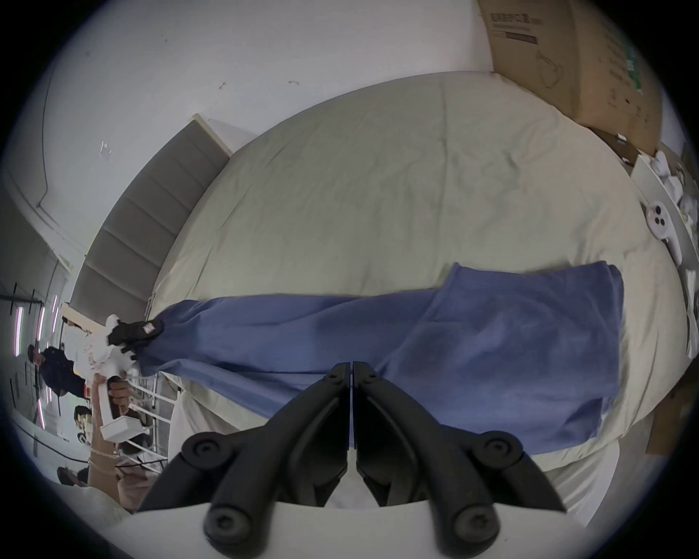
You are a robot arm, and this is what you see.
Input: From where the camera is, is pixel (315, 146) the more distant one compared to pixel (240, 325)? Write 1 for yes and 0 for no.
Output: 1
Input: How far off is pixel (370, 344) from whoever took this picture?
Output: The z-distance from the camera to pixel (370, 344) is 182 mm.
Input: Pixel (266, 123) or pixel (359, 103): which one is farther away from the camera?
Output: When pixel (266, 123) and pixel (359, 103) are compared by camera distance, the farther is pixel (266, 123).
